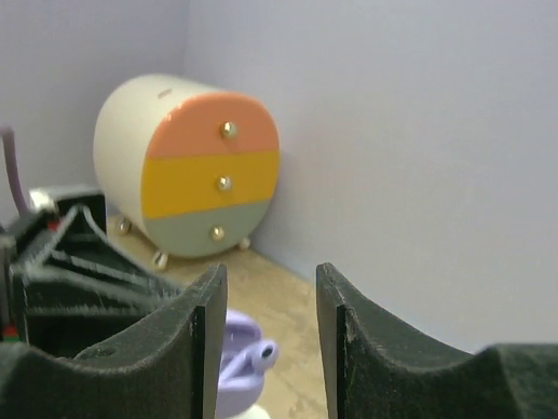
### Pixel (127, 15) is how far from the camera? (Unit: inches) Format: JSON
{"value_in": 26.6}

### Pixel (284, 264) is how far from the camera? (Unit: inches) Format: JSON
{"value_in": 28.4}

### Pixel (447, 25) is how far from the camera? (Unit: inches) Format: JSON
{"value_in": 19.5}

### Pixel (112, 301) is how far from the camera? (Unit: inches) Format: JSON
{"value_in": 7.5}

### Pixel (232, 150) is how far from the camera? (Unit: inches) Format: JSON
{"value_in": 23.1}

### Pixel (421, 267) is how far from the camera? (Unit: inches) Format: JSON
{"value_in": 22.3}

